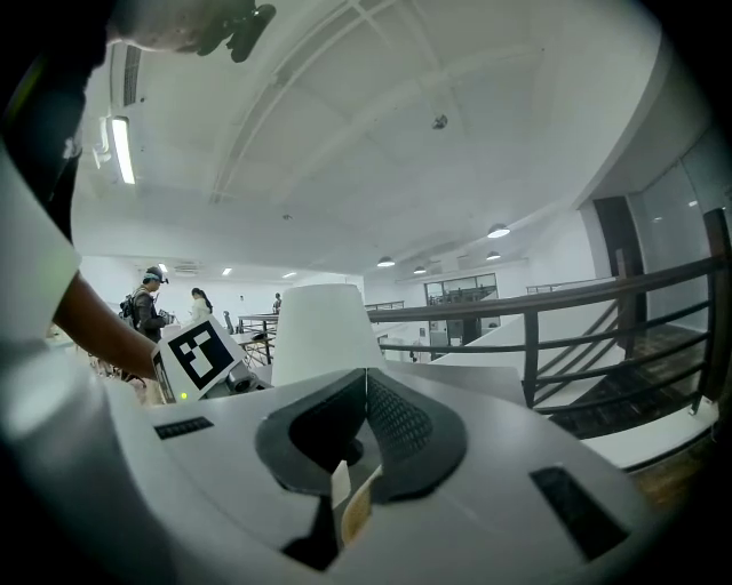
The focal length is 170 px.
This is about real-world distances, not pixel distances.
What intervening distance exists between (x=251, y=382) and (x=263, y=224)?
4.53 m

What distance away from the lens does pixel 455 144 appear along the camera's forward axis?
2.32m

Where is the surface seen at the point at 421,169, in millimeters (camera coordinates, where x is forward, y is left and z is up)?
(2994, -1098, 2324)

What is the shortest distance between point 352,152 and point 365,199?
4.377 ft

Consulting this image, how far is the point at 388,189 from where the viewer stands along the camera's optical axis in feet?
11.73

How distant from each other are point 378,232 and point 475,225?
3.00 meters

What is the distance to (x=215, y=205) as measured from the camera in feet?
9.13

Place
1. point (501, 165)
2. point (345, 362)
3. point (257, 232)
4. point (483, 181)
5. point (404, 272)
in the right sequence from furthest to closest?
point (404, 272)
point (257, 232)
point (483, 181)
point (501, 165)
point (345, 362)

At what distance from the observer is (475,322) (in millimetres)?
6307

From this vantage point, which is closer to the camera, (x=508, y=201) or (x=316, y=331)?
(x=316, y=331)

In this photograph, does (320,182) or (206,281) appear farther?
(206,281)

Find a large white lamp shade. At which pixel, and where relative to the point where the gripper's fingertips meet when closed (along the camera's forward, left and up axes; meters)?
(326, 333), offset (0.146, 0.053, -0.018)

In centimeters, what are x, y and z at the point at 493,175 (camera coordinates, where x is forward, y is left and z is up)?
(278.8, -267.4, 233.1)

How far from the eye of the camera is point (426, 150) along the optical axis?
253.8 cm

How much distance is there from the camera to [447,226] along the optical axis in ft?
15.87

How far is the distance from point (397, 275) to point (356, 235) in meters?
2.80

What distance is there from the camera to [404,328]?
25.293ft

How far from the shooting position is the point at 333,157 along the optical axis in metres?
2.62
